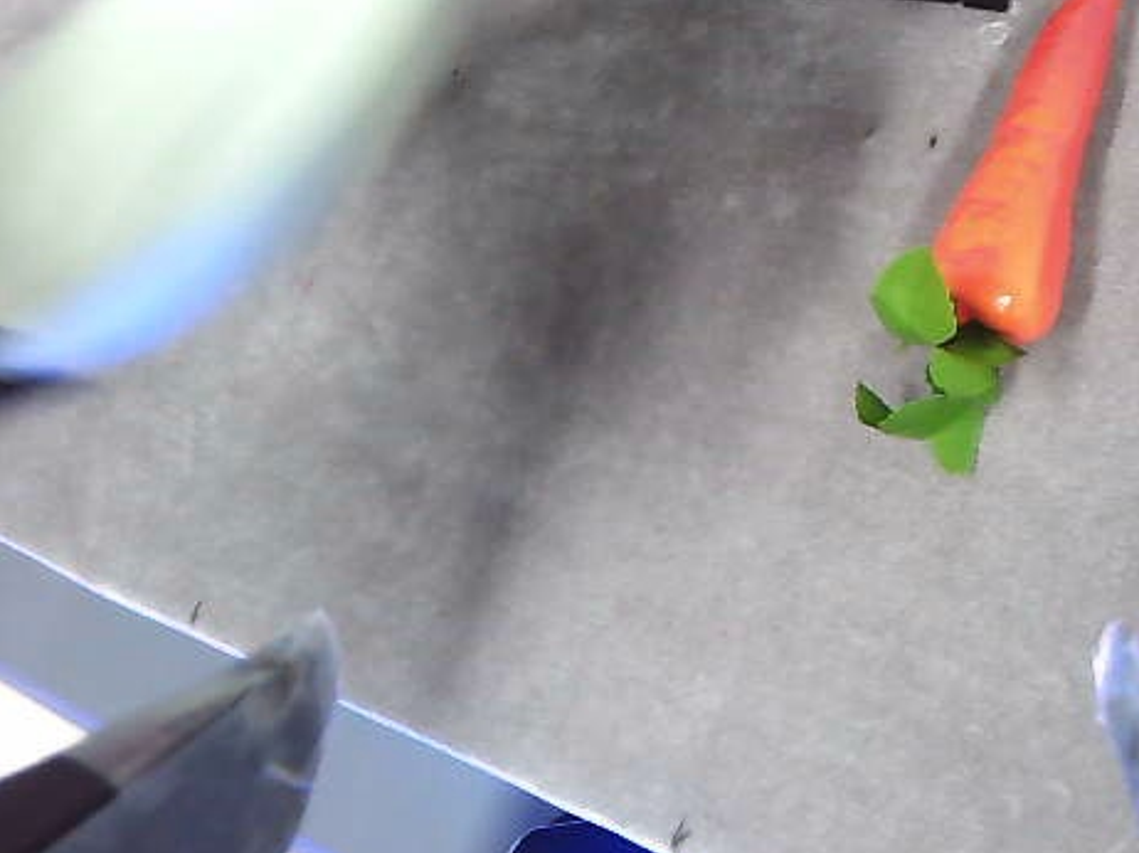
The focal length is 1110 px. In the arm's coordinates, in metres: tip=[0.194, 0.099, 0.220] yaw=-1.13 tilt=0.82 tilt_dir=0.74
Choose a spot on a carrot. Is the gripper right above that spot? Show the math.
Carrot: at (1034, 176)
Going straight down, the gripper lands at: (945, 811)
Error right in the picture ≈ 0.046 m
Error up in the picture ≈ 0.181 m
Picture right, in the arm's axes = (cos(yaw), sin(yaw)) = (cos(-1.13), sin(-1.13)) = (0.427, -0.904)
Picture up, in the arm's axes = (-sin(yaw), cos(yaw)) = (0.904, 0.427)
Move = error right × picture right + error up × picture up = 0.046 × (0.427, -0.904) + 0.181 × (0.904, 0.427) = (0.183, 0.036) m
New position = tip + move = (0.194, 0.099) + (0.183, 0.036) = (0.377, 0.135) m
Distance to move = √(0.183² + 0.036²) = 0.187 m
Lined up (within 0.02 m)? 0.187 ≥ 0.02, so no
